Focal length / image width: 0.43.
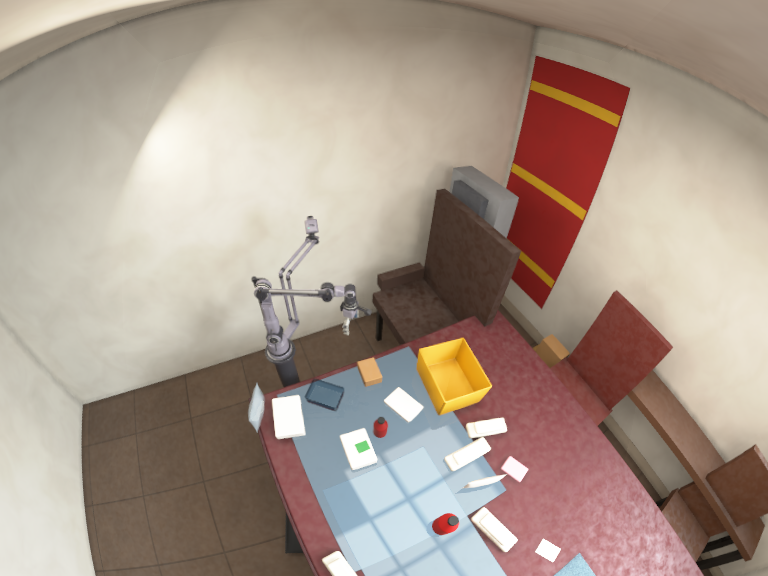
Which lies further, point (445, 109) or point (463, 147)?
point (463, 147)

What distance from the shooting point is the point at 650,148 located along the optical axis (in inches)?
57.26

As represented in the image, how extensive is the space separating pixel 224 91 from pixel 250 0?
501 millimetres

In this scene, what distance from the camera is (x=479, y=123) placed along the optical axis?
87.78 inches

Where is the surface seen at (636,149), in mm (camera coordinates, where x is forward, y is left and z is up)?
(1548, -1591, 873)

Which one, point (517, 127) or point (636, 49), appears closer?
point (636, 49)

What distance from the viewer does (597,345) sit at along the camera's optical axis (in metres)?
1.909

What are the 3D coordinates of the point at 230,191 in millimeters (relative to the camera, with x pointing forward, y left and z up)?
(1756, 900, 566)

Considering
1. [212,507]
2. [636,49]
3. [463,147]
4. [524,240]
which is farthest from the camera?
[524,240]

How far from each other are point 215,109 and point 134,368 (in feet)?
7.015

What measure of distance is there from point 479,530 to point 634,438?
1.827m

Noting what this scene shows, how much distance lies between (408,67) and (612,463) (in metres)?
2.622

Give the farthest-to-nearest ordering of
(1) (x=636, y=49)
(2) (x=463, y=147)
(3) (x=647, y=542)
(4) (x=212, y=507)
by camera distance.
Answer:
1. (2) (x=463, y=147)
2. (4) (x=212, y=507)
3. (1) (x=636, y=49)
4. (3) (x=647, y=542)

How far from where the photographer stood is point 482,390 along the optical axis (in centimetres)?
157.2

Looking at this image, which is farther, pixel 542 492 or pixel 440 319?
pixel 440 319

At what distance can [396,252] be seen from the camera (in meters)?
2.750

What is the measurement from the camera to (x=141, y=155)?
4.399 ft

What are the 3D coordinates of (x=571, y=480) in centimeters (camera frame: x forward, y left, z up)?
(135.4, -98.5, -101.2)

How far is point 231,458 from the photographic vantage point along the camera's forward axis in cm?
203.3

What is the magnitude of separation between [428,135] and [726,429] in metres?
2.958

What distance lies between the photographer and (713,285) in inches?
50.82

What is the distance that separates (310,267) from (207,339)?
1032mm

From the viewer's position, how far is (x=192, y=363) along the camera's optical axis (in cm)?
246.3
